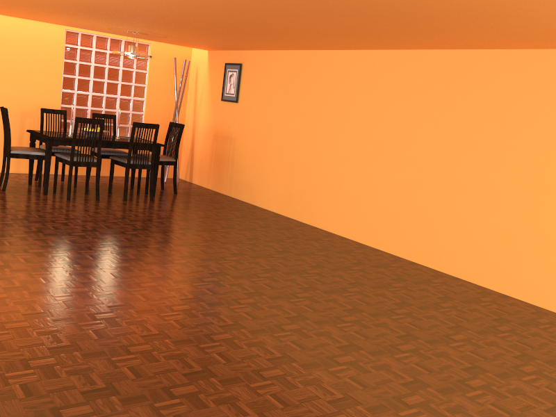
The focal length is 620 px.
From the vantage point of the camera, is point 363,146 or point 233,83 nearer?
point 363,146

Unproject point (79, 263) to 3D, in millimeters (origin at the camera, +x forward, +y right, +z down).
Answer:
(3882, -1254, 345)

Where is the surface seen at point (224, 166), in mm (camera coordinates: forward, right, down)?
(7450, -653, -510)

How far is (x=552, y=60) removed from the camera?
413cm

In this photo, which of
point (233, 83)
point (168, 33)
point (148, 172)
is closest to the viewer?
point (168, 33)

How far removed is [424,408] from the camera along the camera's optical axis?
250cm

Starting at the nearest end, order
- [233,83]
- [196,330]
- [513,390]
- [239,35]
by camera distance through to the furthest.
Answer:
1. [513,390]
2. [196,330]
3. [239,35]
4. [233,83]

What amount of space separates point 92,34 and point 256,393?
6010 mm

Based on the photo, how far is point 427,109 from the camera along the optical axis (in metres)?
4.97

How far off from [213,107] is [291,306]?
4.56 meters

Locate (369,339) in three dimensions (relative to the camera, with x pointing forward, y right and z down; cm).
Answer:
(319, 47, 67)

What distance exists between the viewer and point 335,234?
19.1ft

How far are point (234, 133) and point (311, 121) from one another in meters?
1.42

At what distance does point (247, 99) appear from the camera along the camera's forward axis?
23.1 feet

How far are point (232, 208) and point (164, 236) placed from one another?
1.70 meters

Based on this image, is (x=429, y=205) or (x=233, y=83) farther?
(x=233, y=83)

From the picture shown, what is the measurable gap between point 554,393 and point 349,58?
368 centimetres

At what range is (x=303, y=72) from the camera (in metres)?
6.23

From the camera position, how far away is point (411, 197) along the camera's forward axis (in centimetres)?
511

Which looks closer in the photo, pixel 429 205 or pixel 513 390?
pixel 513 390

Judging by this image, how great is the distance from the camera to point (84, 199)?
6033mm

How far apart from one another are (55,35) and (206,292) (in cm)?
475

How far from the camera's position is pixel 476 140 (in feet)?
15.1
